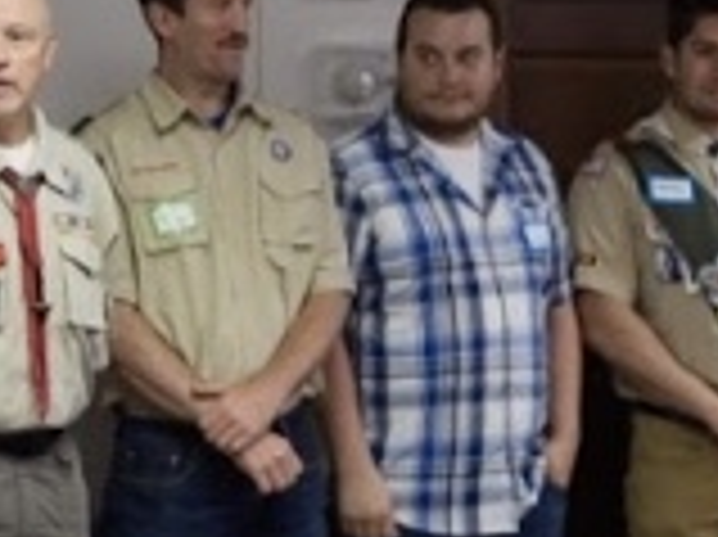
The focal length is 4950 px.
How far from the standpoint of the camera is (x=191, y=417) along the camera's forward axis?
8.17 m

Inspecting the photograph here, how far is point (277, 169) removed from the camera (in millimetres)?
8347

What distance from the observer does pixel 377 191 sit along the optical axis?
27.7 feet

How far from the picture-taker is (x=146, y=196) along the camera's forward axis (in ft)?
27.0

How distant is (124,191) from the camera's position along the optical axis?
8230 mm

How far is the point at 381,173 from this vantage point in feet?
27.8

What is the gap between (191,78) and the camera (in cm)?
837

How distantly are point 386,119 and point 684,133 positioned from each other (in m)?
0.63

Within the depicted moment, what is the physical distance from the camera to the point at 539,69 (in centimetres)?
929

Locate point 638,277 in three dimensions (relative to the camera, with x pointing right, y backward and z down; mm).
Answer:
(498, -8847, 16)

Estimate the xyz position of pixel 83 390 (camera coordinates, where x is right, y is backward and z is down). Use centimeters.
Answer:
(-44, -800, 20)

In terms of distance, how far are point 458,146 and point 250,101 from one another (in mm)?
371

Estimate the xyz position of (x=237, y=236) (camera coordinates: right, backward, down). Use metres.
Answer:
(-0.20, -8.28, -0.05)

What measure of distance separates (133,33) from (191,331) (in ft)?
2.55

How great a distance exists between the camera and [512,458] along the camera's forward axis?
8505mm
